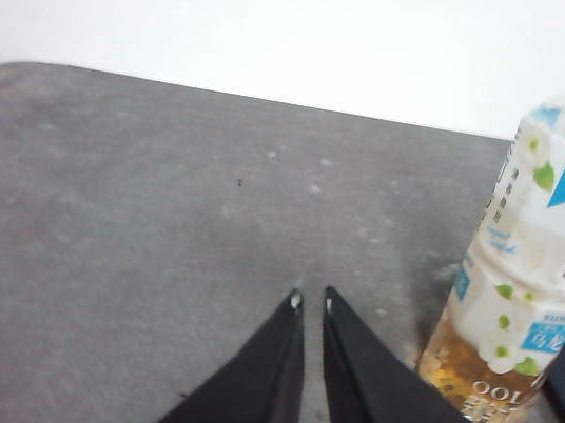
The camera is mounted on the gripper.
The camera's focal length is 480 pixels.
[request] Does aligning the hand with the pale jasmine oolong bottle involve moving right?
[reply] yes
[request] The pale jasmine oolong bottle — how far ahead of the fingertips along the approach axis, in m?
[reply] 0.084m
